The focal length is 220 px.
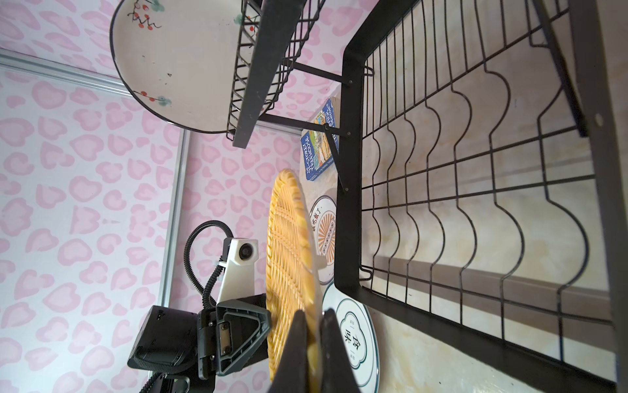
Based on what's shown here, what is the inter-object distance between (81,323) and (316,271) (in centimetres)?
88.9

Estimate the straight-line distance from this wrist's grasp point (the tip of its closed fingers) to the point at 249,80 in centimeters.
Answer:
16.0

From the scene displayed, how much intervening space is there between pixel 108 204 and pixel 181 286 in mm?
316

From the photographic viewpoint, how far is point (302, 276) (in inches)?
3.49

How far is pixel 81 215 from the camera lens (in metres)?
0.634

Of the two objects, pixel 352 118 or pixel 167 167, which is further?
pixel 167 167

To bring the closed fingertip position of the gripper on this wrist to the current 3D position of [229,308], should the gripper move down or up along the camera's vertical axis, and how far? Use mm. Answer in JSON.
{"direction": "down", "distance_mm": 62}

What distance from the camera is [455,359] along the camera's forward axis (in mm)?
245

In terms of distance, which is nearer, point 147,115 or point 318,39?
point 318,39

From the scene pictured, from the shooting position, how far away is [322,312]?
84 millimetres

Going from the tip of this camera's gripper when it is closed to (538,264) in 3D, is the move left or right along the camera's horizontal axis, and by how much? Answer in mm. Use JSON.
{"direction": "right", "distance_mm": 194}

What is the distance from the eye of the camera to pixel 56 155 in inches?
24.48

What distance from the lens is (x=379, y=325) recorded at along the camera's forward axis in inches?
14.28

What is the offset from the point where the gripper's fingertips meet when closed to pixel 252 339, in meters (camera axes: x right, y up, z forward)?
(-0.057, -0.079, 0.119)

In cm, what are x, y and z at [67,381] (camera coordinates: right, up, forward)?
(-66.8, -46.8, 59.8)

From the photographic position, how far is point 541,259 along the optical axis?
186mm

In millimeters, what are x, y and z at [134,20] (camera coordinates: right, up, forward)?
(-215, 201, 266)

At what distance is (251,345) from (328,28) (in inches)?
20.50

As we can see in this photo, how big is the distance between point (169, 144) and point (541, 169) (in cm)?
87.0

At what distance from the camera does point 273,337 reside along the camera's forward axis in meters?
0.202

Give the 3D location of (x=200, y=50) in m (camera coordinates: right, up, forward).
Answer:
(-0.152, 0.187, 0.298)

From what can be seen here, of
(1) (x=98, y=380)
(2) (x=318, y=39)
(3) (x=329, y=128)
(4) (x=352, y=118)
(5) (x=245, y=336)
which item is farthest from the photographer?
(1) (x=98, y=380)

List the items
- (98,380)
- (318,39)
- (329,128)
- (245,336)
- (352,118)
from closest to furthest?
(245,336) → (329,128) → (352,118) → (318,39) → (98,380)

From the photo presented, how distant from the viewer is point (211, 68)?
300 mm

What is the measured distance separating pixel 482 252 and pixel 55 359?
100.7 centimetres

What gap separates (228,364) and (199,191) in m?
0.636

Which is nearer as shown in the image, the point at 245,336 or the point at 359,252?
the point at 245,336
